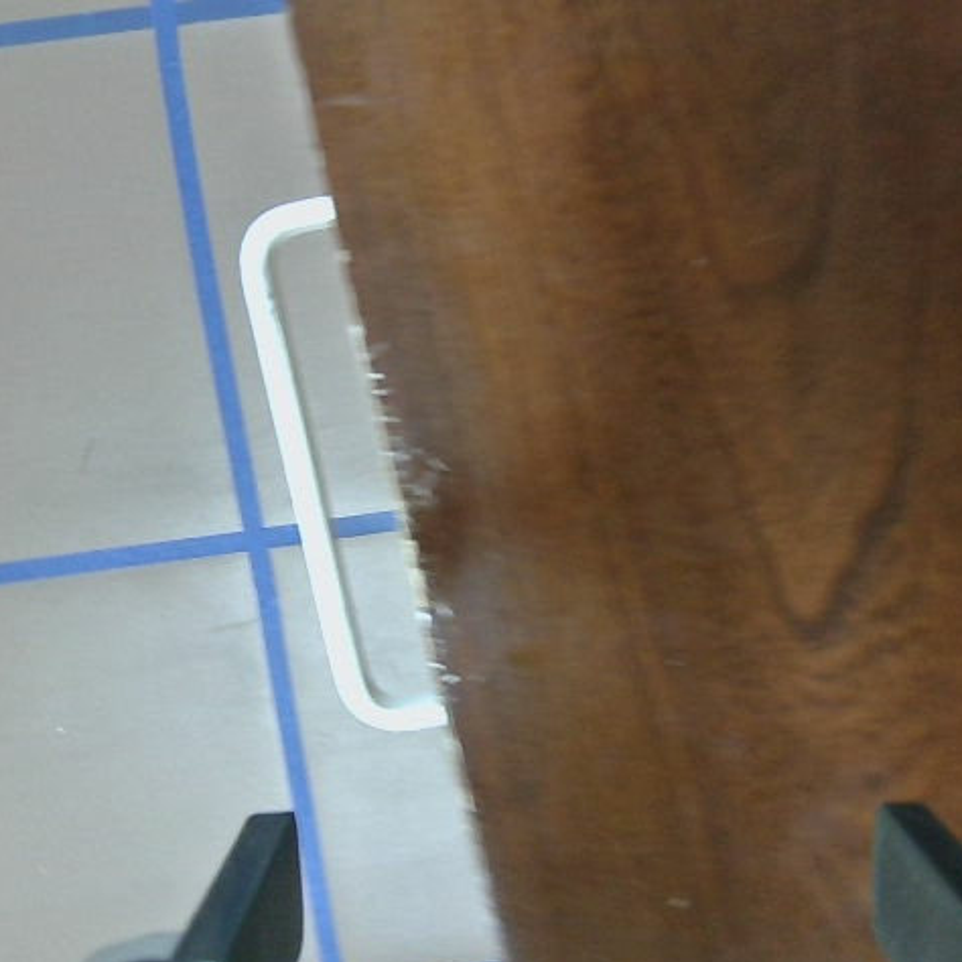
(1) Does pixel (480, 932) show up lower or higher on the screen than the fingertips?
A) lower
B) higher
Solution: A
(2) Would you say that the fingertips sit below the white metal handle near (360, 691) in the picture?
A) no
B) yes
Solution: B
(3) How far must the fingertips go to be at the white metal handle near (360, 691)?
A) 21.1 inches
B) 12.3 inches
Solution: B
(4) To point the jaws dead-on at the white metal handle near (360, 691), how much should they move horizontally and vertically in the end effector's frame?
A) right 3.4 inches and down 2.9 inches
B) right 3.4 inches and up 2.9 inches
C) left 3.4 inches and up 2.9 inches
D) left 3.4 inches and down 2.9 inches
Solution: D
